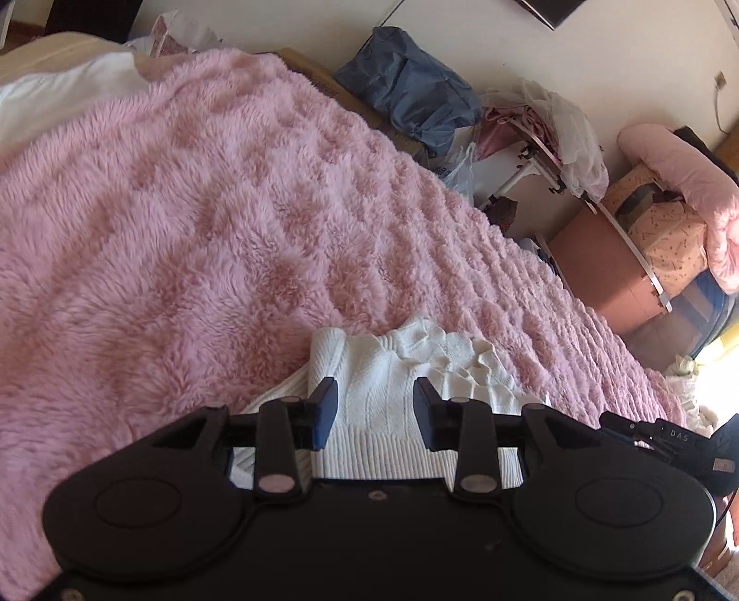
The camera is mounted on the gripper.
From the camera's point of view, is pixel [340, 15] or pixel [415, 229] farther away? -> Pixel [340, 15] sits farther back.
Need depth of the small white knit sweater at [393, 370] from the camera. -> 0.273m or so.
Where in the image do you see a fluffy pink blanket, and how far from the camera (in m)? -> [208, 230], 0.233m
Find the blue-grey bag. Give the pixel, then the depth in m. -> [410, 88], 1.051m
